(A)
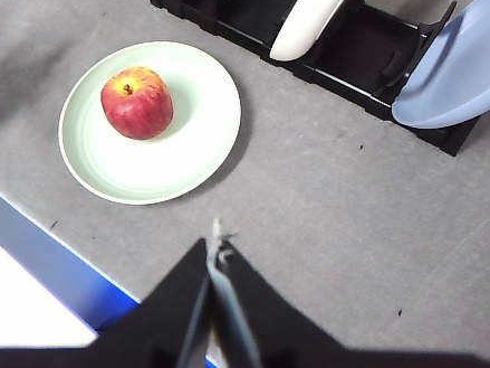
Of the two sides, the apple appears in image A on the left.
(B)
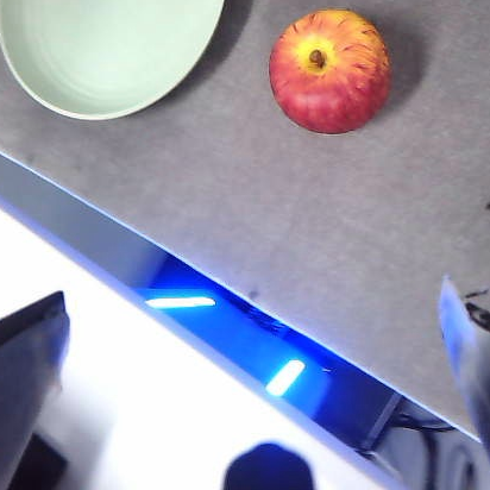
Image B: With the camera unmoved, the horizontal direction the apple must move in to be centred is left.
